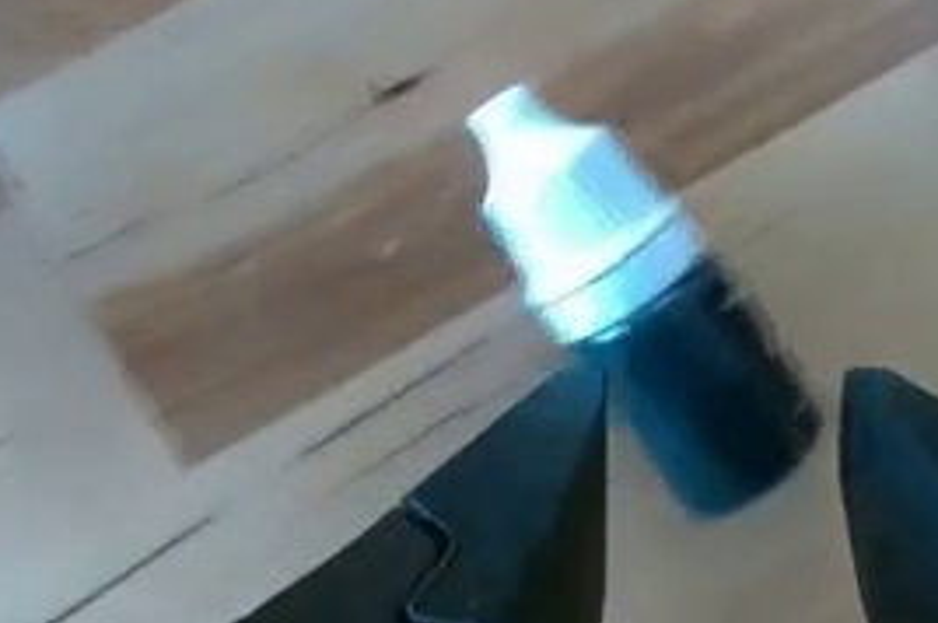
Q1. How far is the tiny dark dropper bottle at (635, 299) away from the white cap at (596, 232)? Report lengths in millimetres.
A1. Estimated: 8 millimetres.

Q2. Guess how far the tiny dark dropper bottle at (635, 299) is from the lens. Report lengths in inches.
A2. Around 4.5 inches.

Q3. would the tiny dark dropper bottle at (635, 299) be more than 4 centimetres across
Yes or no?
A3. no

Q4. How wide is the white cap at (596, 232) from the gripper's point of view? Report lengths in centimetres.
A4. My estimate is 1.7 centimetres.

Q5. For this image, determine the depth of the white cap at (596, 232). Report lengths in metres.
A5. Somewhere near 0.115 metres.

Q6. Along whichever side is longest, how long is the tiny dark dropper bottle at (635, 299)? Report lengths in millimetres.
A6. Estimated 51 millimetres.

